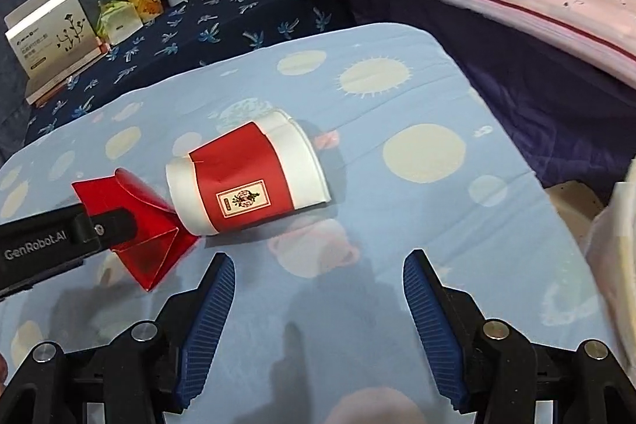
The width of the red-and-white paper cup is 9 cm.
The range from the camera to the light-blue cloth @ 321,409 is 14 cm.
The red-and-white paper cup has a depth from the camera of 20 cm.
